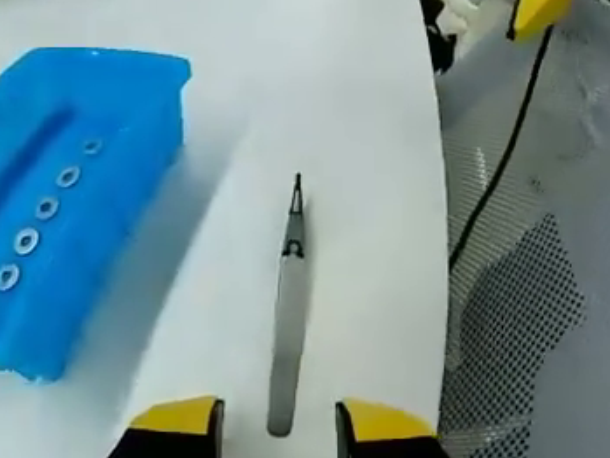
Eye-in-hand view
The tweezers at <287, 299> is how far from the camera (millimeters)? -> 162
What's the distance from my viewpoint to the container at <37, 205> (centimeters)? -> 16.1
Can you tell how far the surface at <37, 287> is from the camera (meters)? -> 0.094
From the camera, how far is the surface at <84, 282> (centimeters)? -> 13.0
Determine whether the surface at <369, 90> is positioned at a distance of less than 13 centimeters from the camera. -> no
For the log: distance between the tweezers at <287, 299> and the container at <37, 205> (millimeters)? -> 143
